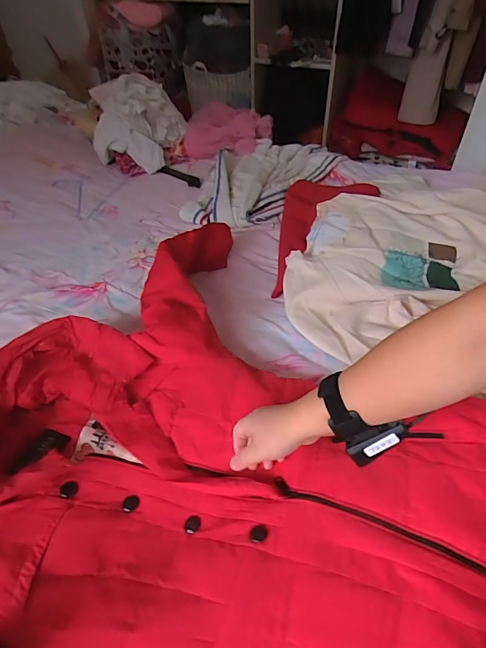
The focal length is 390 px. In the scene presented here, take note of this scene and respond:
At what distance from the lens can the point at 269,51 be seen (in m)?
1.80

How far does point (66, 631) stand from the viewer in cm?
37.5

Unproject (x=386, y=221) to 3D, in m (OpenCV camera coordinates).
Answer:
(0.326, -0.232, 0.879)

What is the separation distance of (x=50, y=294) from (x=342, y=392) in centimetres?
67.9

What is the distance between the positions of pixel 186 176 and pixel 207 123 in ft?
0.68

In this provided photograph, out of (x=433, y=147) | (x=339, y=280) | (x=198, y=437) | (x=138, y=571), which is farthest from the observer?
(x=433, y=147)

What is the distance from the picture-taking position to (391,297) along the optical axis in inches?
29.53

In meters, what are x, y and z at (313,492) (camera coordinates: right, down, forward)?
(0.087, 0.209, 0.480)

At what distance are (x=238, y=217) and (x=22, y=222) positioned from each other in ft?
1.91

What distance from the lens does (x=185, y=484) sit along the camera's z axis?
503 millimetres

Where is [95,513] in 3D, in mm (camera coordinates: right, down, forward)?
(-186, 238, 488)

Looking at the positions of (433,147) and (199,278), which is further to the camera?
(433,147)

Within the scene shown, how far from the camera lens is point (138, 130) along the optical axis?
1149 mm

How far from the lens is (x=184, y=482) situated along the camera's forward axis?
1.665ft

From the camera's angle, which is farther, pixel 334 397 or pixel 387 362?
pixel 334 397

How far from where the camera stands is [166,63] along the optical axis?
1861 millimetres

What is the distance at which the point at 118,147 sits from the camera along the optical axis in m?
1.20

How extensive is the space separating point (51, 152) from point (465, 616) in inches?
59.72

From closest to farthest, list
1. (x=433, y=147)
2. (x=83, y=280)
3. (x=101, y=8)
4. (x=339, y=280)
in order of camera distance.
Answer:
1. (x=339, y=280)
2. (x=83, y=280)
3. (x=101, y=8)
4. (x=433, y=147)

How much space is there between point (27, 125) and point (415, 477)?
64.79 inches

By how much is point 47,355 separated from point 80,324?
7.3 cm

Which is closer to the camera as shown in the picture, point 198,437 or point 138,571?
point 138,571

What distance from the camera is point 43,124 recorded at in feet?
4.68
